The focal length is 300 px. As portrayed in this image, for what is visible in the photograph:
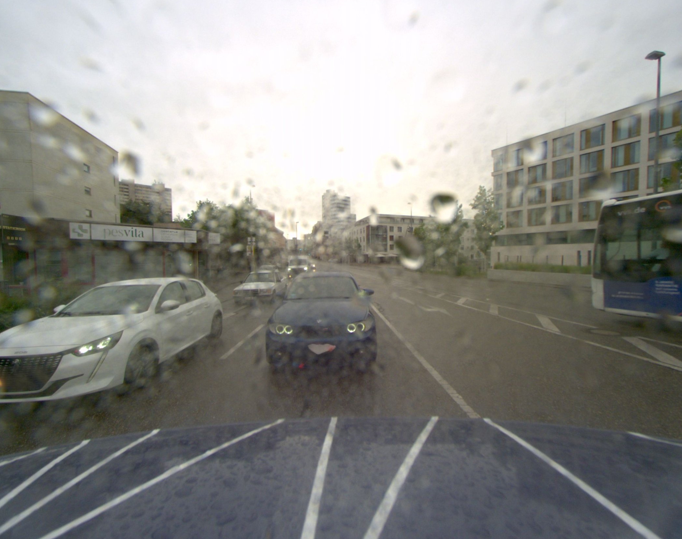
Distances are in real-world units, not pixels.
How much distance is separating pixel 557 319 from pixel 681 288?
9.46 feet

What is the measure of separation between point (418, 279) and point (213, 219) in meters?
30.5

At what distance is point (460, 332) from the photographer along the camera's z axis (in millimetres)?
7086

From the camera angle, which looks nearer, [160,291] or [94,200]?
[160,291]

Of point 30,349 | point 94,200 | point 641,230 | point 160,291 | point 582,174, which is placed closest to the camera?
point 30,349

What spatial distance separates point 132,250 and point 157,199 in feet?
217

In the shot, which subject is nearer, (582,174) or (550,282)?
(550,282)

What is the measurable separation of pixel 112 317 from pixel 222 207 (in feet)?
159

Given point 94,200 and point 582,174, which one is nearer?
point 94,200

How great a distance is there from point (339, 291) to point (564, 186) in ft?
165

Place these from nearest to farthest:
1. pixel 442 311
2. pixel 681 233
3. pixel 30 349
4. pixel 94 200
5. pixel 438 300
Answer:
pixel 30 349, pixel 681 233, pixel 442 311, pixel 438 300, pixel 94 200

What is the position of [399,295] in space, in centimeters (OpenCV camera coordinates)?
(289, 129, 1479)

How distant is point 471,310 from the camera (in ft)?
33.0

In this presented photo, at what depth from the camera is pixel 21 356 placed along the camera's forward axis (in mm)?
3237

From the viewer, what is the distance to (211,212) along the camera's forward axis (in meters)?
42.4

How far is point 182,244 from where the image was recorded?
19318mm

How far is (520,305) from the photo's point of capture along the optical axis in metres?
10.9

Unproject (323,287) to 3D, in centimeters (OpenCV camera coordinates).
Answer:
(-36, 36, 600)

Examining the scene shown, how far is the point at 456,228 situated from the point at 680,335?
2404 cm

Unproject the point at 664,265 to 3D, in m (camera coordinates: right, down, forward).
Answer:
(6.60, -0.08, 6.21)

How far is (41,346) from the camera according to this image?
3.38 metres

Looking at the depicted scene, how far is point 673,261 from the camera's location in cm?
617

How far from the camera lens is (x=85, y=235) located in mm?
14937
